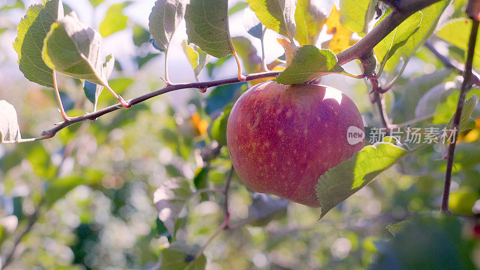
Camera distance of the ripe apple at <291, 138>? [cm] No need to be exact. I'd say 26 centimeters.
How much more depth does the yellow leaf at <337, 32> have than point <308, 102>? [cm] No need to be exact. My estimate is 5 centimeters.
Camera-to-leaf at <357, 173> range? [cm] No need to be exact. The depth is 24 centimeters.
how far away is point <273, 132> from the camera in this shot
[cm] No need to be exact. Estimated at 27 centimeters.
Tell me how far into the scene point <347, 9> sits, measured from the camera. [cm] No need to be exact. Point <347, 9> sits about 30 centimeters away.
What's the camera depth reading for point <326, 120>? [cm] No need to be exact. It's about 27 centimeters away.
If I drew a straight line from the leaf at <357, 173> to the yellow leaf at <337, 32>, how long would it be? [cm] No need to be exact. Close to 12 centimeters.
